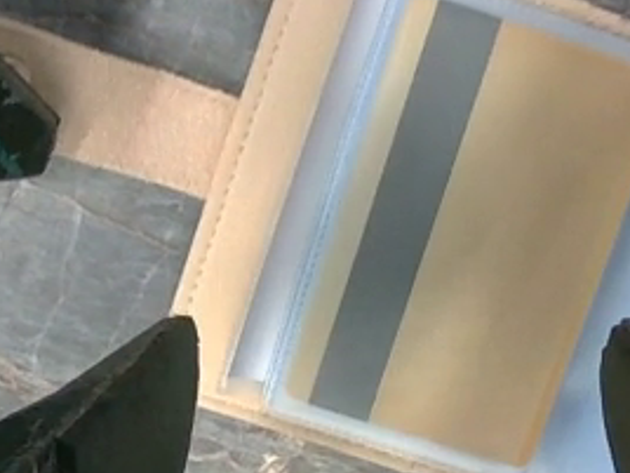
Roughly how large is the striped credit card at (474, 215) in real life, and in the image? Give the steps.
Actual span ~ 8.8 cm
Opposite edges: (397, 430), (541, 32)
Apparent span = sqrt((541 - 397)**2 + (430 - 32)**2) = 423 px
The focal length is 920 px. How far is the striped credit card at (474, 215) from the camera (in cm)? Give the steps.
Distance from the camera = focal length * actual span / apparent span = 920 * 8.8 / 423 = 19.1 cm
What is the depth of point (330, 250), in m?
0.190
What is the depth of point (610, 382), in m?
0.145
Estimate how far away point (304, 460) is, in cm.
20.1
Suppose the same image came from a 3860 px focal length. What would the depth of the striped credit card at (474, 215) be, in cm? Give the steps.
Distance from the camera = focal length * actual span / apparent span = 3860 * 8.8 / 423 = 80.3 cm
